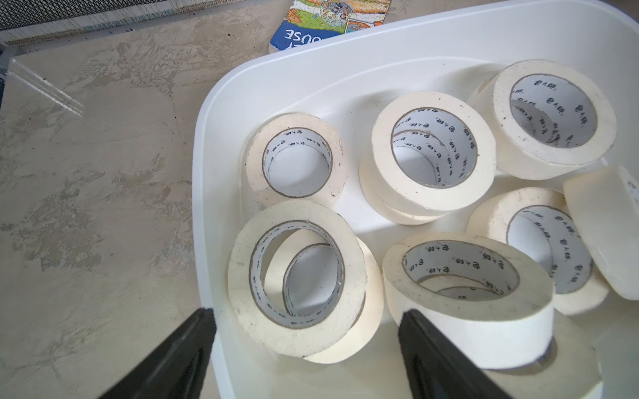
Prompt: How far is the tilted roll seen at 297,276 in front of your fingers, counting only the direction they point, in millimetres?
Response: 121 millimetres.

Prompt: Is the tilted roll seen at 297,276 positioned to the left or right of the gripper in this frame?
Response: Left.

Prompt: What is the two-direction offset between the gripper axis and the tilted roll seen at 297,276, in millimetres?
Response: Left: 17 millimetres, down: 100 millimetres.

